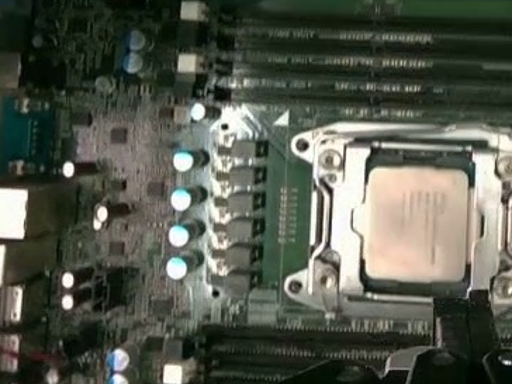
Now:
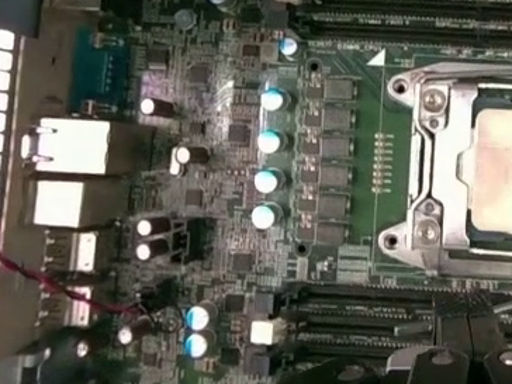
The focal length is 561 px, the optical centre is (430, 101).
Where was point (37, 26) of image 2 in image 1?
out of view
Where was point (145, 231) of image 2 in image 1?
[69, 283]
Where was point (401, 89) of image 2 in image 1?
[304, 147]
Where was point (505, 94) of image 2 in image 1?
[398, 151]
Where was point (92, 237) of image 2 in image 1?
[18, 290]
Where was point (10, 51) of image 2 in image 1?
out of view
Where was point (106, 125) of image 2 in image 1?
[24, 194]
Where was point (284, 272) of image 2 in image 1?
[200, 315]
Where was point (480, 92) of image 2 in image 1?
[373, 150]
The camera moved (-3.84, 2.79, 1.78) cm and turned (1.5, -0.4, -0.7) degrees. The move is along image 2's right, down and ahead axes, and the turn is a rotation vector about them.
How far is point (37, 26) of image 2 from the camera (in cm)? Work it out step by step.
Same point in image 1: out of view, so can't triangulate
Estimated depth ≈ 17.7 cm
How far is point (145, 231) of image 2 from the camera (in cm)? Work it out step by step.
Same point in image 1: (69, 283)
Lens distortion: too large to triangulate
Estimated depth ≈ 18.9 cm
